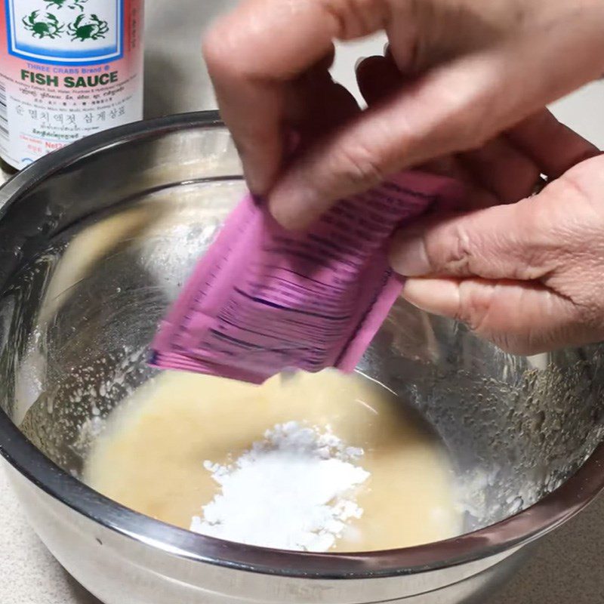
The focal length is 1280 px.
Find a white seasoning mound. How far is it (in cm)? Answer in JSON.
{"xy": [285, 491], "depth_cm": 47.1}
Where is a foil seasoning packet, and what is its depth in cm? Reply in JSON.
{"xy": [295, 287], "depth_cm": 39.8}
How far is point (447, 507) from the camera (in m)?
0.475
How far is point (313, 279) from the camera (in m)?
0.398
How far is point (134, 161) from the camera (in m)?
0.468
